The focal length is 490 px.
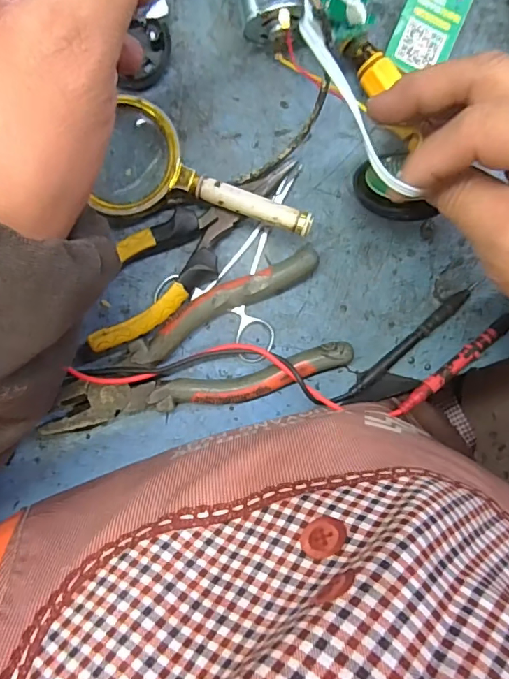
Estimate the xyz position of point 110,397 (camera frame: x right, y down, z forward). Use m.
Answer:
(-0.087, 0.036, 0.297)

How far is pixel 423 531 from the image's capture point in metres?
0.16

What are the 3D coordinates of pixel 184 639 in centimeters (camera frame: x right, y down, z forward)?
(-2.3, 10.0, 15.8)

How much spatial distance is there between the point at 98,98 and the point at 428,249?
0.753ft

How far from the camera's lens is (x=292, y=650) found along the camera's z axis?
126 mm

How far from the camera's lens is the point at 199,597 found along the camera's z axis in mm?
170

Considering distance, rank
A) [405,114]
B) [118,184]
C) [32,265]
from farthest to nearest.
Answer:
[118,184] > [405,114] > [32,265]

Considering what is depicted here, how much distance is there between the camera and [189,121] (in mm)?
310

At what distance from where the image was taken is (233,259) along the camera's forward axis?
314 millimetres

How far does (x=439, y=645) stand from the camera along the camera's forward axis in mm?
130

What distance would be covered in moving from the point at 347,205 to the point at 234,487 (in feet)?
0.65

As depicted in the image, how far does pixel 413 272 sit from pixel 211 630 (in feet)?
0.81

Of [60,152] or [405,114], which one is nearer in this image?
[60,152]

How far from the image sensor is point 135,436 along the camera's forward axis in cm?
31.3

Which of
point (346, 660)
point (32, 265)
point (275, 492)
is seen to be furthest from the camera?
point (275, 492)

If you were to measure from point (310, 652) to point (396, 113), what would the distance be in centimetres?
23.2

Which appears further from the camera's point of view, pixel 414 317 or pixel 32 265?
pixel 414 317

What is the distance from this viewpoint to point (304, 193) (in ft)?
1.04

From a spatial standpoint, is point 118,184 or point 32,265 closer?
point 32,265

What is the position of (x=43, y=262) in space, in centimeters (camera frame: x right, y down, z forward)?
(-6.7, -2.4, 15.9)

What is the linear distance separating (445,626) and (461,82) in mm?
218

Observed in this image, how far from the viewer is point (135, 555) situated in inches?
7.27

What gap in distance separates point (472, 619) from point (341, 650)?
4.4 cm
